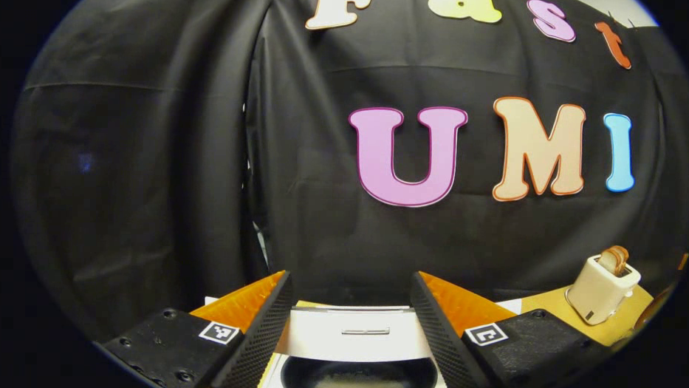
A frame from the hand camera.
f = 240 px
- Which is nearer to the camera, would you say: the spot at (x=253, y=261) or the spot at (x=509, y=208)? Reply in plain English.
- The spot at (x=509, y=208), I think.
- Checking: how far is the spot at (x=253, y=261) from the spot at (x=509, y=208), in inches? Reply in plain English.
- Roughly 30.3 inches.
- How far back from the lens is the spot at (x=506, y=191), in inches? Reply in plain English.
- Roughly 19.4 inches.
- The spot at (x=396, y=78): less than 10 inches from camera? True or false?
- False
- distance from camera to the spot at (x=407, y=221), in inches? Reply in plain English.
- 22.6 inches.
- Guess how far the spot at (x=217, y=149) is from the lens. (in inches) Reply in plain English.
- It's about 21.1 inches away.
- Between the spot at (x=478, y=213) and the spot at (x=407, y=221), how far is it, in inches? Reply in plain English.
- Looks like 7.3 inches.
